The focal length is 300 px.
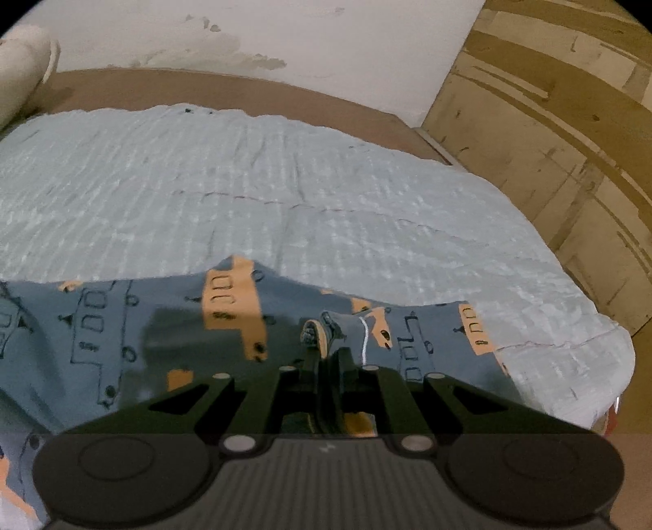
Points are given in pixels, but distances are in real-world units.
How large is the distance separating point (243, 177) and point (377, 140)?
65.3 centimetres

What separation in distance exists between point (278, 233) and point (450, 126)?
46.60 inches

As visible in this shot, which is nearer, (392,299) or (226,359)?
(226,359)

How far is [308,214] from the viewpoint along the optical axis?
13.10 inches

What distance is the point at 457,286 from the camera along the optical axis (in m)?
0.327

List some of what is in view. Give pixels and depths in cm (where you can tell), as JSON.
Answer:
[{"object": "white stained wall", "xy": [285, 36], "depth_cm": 90.7}, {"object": "pants", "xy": [102, 326], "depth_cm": 14.6}, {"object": "light blue quilt", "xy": [244, 195], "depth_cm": 32.1}, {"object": "rolled cream pillow", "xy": [20, 69]}, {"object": "wooden cabinet", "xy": [549, 122], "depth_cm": 65.6}]

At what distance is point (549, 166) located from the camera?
68.8cm

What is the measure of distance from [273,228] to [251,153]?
0.173 meters

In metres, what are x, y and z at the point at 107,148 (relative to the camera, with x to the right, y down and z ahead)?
(-0.301, -0.185, 0.303)

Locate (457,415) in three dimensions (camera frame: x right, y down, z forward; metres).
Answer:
(0.034, 0.035, 0.068)

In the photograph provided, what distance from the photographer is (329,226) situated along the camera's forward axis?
32.8 centimetres

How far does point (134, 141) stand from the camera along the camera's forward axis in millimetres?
333

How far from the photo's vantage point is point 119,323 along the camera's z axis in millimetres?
153

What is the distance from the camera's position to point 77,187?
0.240 metres

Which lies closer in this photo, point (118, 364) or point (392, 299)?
point (118, 364)

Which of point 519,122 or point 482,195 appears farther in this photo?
point 519,122

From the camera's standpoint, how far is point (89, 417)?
4.56 inches

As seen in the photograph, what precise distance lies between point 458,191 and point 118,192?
1.918 ft
